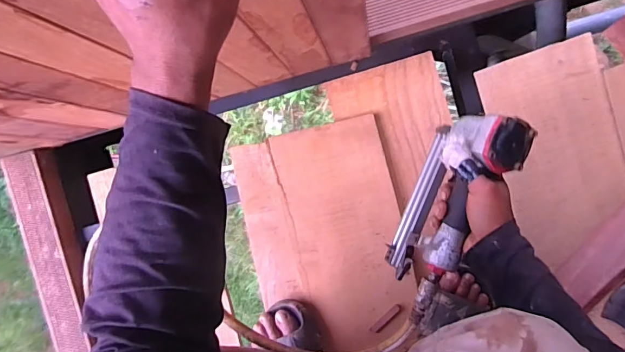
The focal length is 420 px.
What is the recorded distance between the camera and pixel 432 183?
56.2 cm

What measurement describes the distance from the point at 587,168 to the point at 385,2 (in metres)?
0.422

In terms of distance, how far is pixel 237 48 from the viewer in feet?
1.753

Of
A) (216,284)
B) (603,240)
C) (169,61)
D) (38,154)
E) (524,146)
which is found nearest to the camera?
(169,61)

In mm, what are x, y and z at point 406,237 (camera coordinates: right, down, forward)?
(133, 86, 576)

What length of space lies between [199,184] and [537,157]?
22.58 inches

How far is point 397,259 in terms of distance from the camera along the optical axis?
583mm

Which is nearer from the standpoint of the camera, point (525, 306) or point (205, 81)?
point (205, 81)

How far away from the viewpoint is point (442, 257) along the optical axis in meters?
0.475

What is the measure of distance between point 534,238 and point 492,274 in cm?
29.1

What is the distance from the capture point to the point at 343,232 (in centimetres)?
71.1

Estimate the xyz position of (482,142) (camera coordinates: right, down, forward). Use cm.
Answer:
(19.1, -3.7, 45.2)

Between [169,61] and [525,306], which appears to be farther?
[525,306]

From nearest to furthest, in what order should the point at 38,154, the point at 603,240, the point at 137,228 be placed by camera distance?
1. the point at 137,228
2. the point at 603,240
3. the point at 38,154

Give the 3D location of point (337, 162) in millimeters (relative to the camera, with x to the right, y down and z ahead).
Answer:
(44, -22, 714)

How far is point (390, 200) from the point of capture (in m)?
0.697

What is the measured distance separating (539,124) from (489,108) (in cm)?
8.4

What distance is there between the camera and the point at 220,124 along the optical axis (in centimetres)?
34.1

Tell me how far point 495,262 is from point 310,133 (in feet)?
1.262

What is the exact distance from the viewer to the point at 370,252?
0.707 meters

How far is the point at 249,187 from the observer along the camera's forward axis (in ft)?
2.450

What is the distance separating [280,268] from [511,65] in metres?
0.518
